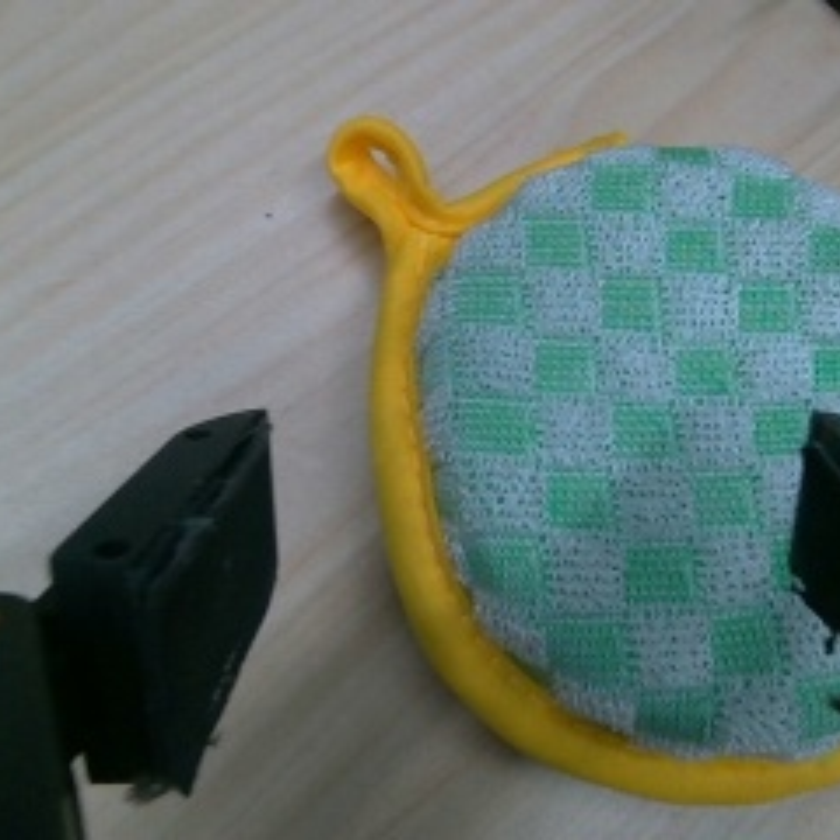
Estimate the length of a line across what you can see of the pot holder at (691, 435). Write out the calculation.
Actual span ~ 11.2 cm
Opposite edges: (636, 792), (692, 147)
Apparent span = sqrt((692 - 636)**2 + (792 - 147)**2) = 647 px
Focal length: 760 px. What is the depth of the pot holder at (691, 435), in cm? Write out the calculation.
Distance = focal length * actual span / apparent span = 760 * 11.2 / 647 = 13.2 cm
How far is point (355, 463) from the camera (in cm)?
14.2
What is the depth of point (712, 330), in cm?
12.7
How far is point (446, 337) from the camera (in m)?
0.12
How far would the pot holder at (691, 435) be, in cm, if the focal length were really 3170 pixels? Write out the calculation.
Distance = focal length * actual span / apparent span = 3170 * 11.2 / 647 = 54.9 cm
